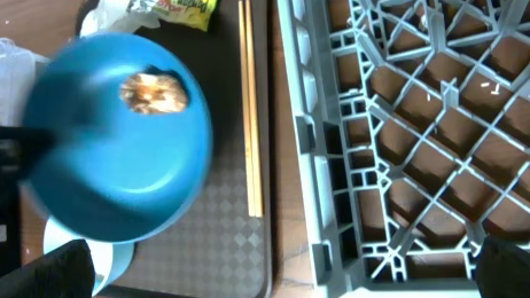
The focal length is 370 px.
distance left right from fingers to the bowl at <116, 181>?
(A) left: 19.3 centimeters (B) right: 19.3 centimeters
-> (A) left: 19.3 centimeters
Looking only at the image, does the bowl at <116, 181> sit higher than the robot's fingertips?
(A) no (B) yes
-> (B) yes
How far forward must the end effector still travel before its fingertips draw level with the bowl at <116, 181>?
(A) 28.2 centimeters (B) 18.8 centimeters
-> (A) 28.2 centimeters
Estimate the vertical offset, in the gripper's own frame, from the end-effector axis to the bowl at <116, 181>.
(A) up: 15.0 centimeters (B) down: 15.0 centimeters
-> (B) down: 15.0 centimeters
